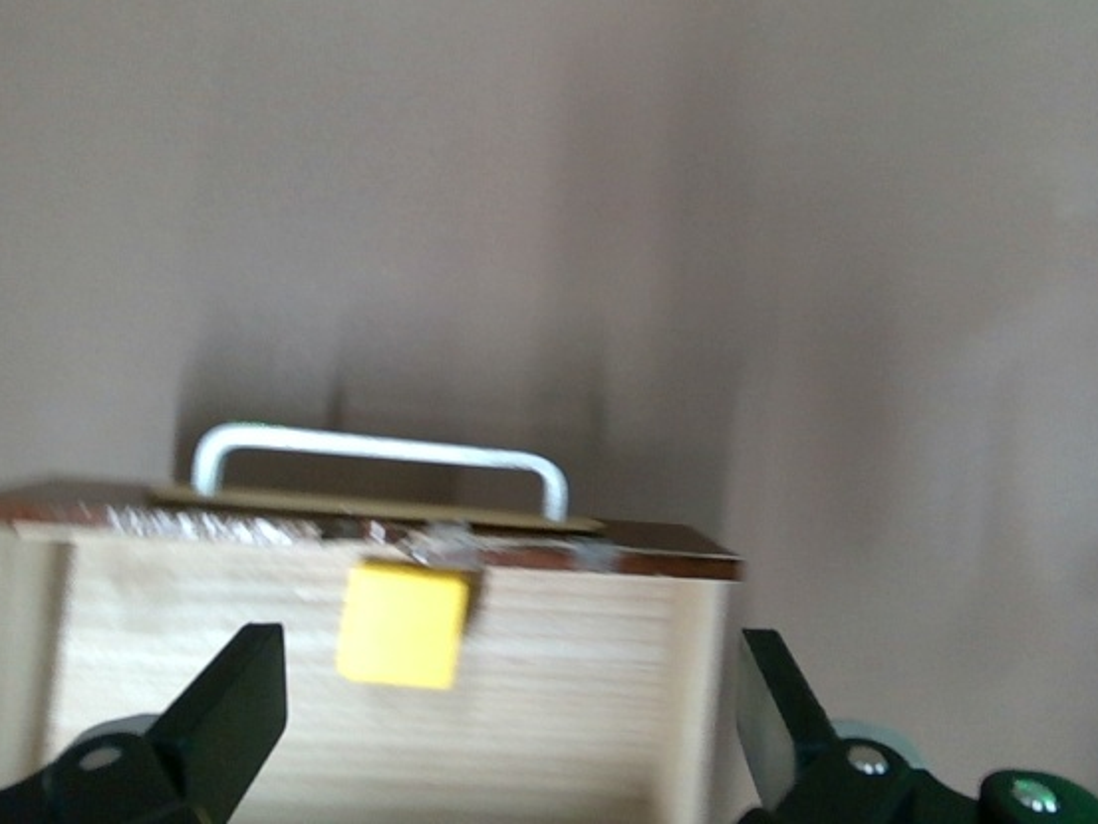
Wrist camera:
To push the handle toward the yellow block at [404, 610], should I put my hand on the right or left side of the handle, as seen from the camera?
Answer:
Left
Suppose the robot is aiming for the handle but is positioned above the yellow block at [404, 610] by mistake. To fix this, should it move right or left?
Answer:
Left
